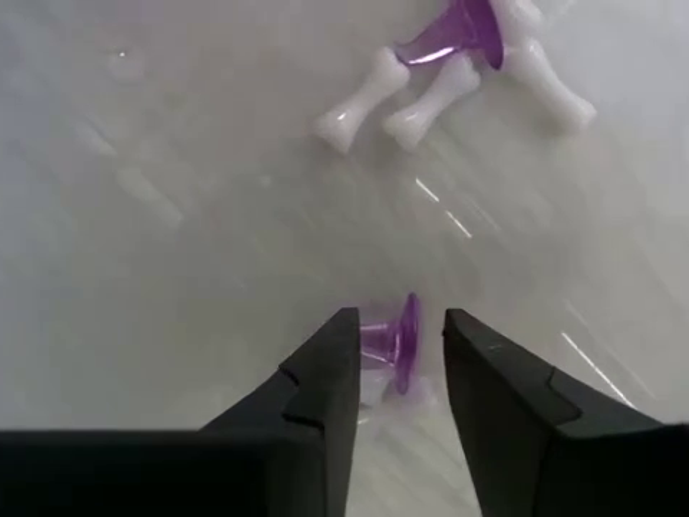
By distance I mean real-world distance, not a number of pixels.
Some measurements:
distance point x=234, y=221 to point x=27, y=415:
7.1 centimeters
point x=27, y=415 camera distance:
11.9 centimeters
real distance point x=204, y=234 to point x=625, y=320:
11.1 centimeters
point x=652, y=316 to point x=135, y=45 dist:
14.5 centimeters
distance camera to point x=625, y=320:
12.0 centimeters
